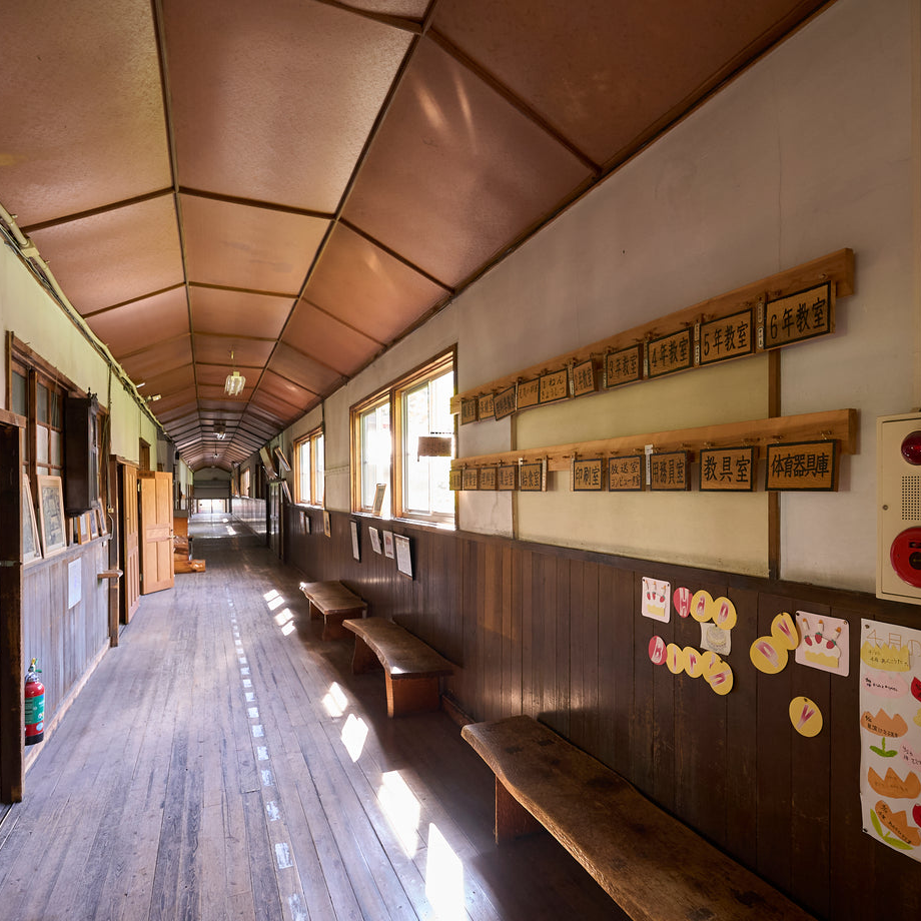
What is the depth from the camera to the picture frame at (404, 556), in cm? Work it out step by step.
Opposite edges: (402, 535), (405, 576)
True size across the view ≈ 33.4 cm
Size in pixels = √((405 - 402)² + (576 - 535)²) = 41 px
Focal length ≈ 590 px
Depth = focal length × true size / size in pixels = 590 × 33.4 / 41 = 480.6 cm
